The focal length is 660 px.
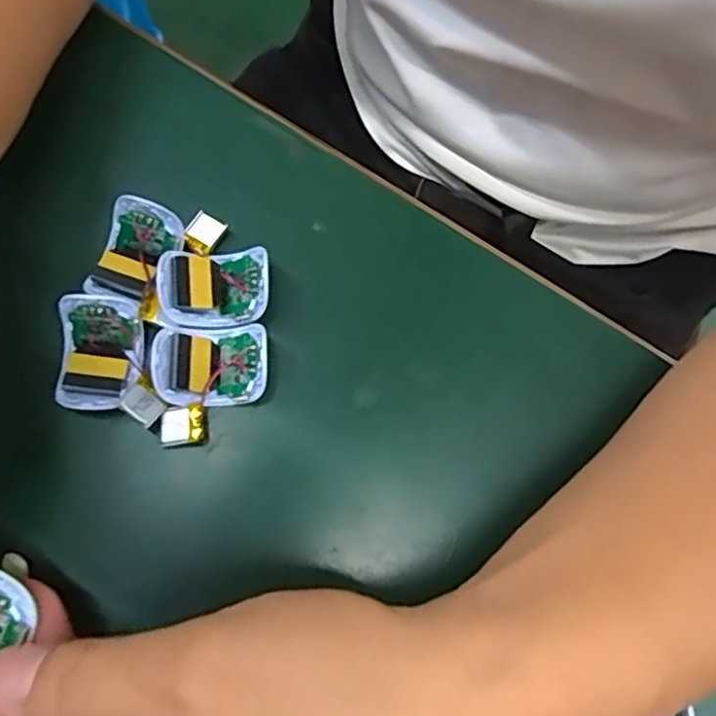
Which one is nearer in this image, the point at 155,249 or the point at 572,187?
the point at 155,249

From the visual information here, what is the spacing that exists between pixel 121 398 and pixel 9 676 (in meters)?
0.097

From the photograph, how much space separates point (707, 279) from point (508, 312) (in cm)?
14.7

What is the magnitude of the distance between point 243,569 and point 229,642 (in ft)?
0.866

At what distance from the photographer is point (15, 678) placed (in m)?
0.171

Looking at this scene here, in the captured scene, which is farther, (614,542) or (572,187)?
(572,187)

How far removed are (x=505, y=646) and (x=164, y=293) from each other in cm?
16.5

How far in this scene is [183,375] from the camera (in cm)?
24.3

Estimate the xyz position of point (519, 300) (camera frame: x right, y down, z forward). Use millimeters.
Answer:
(96, -35, 393)

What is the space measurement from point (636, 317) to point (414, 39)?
0.720ft

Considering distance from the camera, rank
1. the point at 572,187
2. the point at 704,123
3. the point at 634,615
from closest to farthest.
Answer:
the point at 634,615 → the point at 704,123 → the point at 572,187

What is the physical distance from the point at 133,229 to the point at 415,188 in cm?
18.9

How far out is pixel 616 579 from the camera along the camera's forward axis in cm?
17.9

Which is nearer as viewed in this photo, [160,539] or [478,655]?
[478,655]

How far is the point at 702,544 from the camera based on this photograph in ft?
0.603

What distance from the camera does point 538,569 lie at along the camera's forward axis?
7.22 inches

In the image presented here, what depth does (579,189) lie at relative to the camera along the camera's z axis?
1.107 feet

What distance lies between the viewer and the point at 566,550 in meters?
0.186

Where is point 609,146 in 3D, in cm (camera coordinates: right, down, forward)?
(11.9, -10.0, 31.0)

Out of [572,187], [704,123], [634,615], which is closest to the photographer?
[634,615]

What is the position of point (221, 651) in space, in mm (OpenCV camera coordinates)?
(-31, 67, 153)

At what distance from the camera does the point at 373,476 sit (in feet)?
1.324

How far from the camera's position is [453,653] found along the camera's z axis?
0.162 metres
